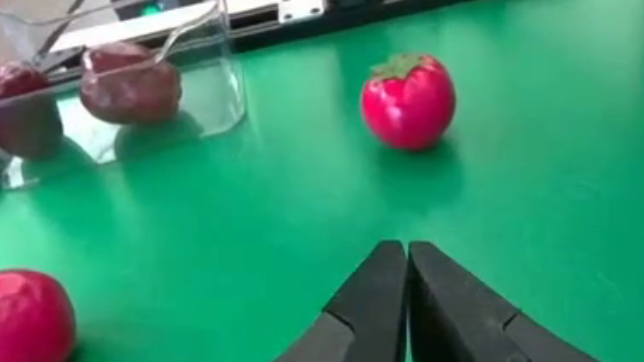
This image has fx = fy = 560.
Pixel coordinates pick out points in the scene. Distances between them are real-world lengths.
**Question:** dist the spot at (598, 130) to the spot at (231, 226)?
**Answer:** Measured in 3D, the distance from the spot at (598, 130) to the spot at (231, 226) is 10.6 inches.

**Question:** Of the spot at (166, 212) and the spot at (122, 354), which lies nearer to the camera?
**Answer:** In this photo, of the spot at (166, 212) and the spot at (122, 354), the one closer to the camera is the spot at (122, 354).

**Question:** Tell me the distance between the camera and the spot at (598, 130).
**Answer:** The spot at (598, 130) has a depth from the camera of 14.9 inches.

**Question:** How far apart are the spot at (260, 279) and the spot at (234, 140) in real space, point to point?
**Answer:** From the spot at (260, 279) to the spot at (234, 140) it is 6.3 inches.

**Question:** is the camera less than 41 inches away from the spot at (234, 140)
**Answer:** Yep

